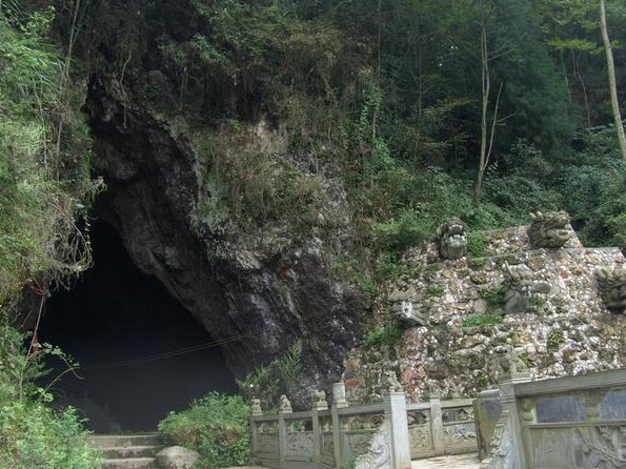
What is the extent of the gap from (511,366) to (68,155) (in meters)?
8.07

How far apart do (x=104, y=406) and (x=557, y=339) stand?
1187 centimetres

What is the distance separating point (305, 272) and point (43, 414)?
235 inches

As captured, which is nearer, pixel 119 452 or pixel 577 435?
pixel 577 435

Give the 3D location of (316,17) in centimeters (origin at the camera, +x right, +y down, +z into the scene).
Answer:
(8, -512, 1509)

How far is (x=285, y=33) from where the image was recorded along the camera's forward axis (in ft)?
44.3

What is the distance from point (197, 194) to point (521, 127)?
30.4 feet

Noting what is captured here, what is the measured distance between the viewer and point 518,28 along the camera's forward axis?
16941mm

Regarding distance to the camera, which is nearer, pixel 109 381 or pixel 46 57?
pixel 46 57

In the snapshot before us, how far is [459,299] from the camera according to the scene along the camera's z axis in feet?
38.1

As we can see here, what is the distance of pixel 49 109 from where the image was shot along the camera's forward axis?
10106 mm

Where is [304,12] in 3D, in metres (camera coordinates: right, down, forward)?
(-0.20, -5.22, 15.02)

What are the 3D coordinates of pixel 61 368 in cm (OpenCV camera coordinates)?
(-675, 360, 1727)

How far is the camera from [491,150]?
17.5 metres

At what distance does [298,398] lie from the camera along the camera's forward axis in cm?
1168

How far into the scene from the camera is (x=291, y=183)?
12.8 m

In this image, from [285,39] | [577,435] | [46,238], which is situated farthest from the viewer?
[285,39]

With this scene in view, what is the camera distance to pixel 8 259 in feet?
22.7

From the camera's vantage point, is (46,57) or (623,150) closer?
(46,57)

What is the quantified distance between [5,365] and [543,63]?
15.1 meters

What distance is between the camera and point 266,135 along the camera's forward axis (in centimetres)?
1337

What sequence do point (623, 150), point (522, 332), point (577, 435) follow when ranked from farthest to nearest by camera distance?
point (623, 150)
point (522, 332)
point (577, 435)

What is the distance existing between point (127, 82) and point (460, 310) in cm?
771
